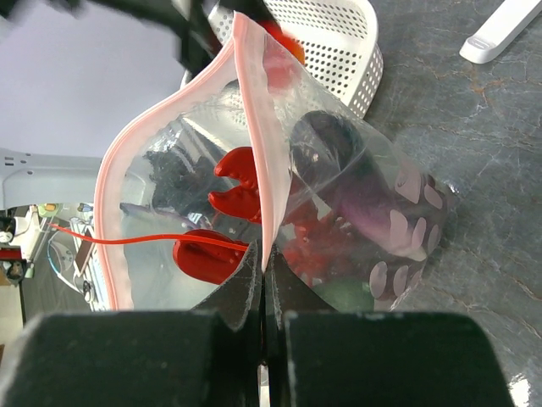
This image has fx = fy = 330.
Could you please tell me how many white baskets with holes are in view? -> one basket
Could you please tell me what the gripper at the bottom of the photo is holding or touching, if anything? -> a clear plastic bag
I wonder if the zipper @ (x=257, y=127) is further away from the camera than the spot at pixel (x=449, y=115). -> no
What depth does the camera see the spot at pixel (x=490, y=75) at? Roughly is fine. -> about 35 cm
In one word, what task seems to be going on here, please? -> packing
